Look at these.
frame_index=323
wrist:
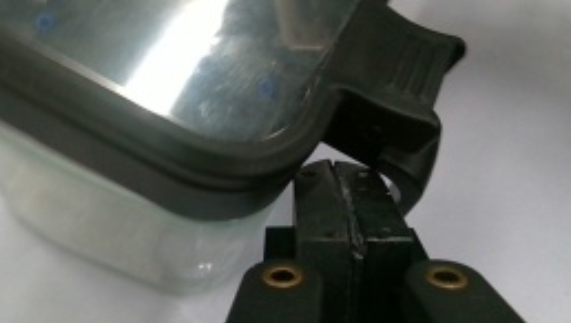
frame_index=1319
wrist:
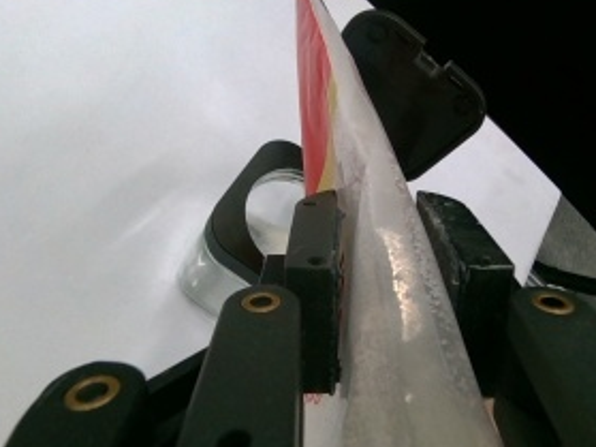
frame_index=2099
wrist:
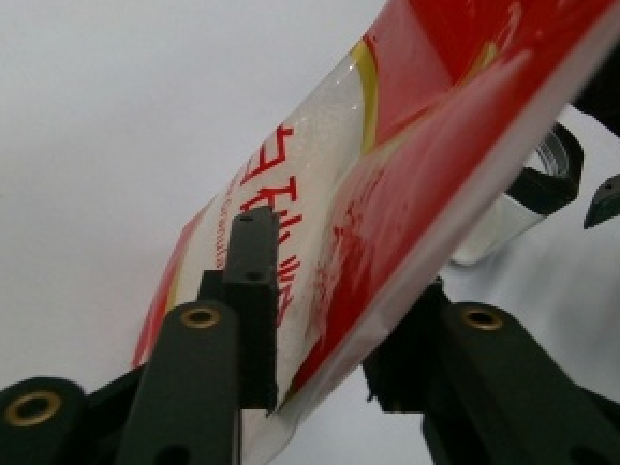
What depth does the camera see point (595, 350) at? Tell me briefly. Approximately 333 mm.
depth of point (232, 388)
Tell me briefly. Maybe 59 mm.
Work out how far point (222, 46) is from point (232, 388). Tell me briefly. Best guess: 316 mm.
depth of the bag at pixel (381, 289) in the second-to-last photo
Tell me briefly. Approximately 80 mm.
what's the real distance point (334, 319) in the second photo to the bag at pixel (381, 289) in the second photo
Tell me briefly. Estimated: 10 mm.
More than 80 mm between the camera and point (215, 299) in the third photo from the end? Yes
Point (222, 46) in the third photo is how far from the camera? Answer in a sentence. It's roughly 330 mm from the lens.
